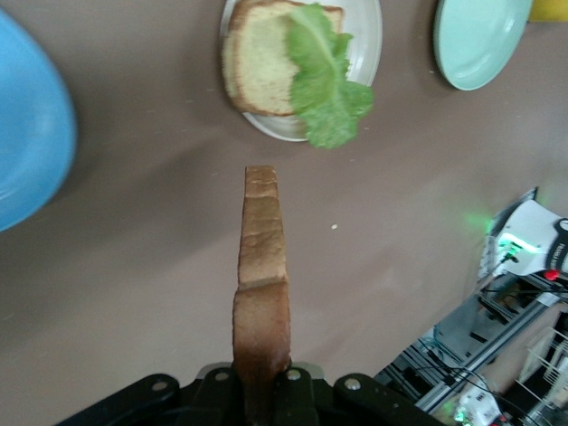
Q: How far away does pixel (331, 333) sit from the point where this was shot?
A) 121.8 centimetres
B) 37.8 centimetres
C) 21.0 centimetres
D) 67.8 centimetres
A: D
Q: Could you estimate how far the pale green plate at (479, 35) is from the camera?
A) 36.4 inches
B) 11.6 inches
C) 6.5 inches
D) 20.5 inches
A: D
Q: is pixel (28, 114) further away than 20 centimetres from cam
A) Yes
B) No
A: A
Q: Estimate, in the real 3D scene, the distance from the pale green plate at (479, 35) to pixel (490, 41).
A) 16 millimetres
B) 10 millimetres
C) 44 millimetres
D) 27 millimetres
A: D
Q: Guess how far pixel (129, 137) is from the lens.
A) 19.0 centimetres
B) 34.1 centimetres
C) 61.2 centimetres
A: B
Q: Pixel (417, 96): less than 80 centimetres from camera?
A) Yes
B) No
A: A
